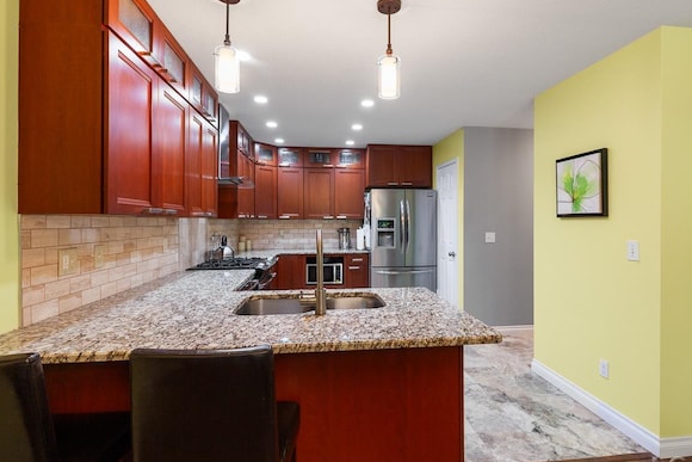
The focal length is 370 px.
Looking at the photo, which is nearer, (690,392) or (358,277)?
(690,392)

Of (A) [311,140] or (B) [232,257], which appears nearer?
(B) [232,257]

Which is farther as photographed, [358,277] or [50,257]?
[358,277]

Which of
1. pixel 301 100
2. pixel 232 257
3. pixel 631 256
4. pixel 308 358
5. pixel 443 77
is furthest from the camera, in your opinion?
pixel 232 257

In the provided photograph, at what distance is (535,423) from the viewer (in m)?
2.32

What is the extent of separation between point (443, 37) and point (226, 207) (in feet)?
9.96

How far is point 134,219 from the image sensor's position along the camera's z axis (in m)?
2.38

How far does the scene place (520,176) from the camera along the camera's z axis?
164 inches

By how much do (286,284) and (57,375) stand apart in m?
3.61

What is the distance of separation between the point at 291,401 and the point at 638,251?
6.85 feet

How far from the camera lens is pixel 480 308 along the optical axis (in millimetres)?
4132

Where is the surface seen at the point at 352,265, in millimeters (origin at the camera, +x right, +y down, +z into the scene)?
(93, 472, 5016)

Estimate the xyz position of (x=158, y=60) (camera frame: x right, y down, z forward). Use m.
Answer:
(-0.93, -0.85, 1.85)

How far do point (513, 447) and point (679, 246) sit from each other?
144 centimetres

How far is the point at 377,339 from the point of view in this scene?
121cm

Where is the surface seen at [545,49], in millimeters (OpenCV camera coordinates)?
(1236, -1120, 2244)

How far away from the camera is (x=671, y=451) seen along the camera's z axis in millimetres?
1969

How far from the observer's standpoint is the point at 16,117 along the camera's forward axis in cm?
142

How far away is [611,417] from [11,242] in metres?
3.27

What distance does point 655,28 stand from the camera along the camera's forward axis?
6.49 ft

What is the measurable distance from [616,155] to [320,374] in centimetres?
222

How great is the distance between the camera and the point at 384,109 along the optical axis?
3471 millimetres

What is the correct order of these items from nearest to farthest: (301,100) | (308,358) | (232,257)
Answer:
1. (308,358)
2. (301,100)
3. (232,257)
